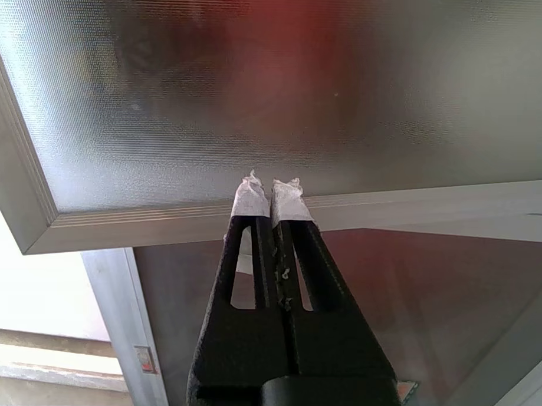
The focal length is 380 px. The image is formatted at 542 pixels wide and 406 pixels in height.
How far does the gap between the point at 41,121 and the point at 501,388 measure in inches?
28.06

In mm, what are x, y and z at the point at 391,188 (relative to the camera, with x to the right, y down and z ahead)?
(112, -14, 369)

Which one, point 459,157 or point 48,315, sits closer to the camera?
point 459,157

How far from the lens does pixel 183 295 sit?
47.8 centimetres

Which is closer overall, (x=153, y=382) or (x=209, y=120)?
(x=209, y=120)

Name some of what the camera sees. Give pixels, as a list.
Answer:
- silver-framed glass panel (222, 111)

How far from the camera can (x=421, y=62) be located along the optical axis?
305 mm

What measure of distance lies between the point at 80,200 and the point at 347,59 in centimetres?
29.4

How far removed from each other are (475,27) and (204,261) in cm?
33.5

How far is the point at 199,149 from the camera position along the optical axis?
0.341 metres

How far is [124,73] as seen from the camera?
302mm

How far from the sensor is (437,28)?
0.292 metres

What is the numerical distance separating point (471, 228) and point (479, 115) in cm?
11.4

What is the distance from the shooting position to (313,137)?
0.339 m

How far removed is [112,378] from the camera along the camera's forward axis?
1017 mm

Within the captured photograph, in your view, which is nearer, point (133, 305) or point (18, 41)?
point (18, 41)

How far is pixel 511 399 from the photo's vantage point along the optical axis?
605 millimetres

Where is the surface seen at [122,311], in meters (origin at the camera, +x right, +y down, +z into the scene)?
(-0.205, 0.150, 0.505)
